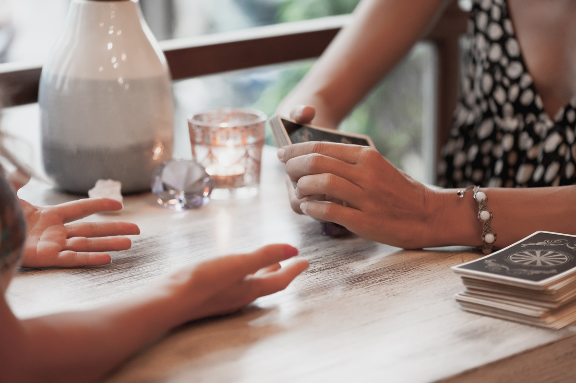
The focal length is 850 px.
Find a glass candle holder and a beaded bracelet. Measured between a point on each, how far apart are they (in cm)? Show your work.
Glass candle holder: pixel (229, 149), depth ~ 92.3 cm
Beaded bracelet: pixel (483, 218), depth ~ 78.3 cm
Offset across the image ~ 25.2 cm
Depth offset = 92.3 - 78.3 = 14.0 cm
Total distance = sqrt(offset across the image**2 + depth offset**2) = sqrt(25.2**2 + 14.0**2) = 28.8 cm
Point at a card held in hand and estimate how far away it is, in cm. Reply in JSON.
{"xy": [311, 133], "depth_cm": 85.6}
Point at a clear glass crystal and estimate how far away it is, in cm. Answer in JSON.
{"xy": [181, 185], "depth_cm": 87.5}
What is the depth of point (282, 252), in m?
0.69
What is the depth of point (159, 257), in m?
0.77
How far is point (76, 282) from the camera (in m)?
0.72
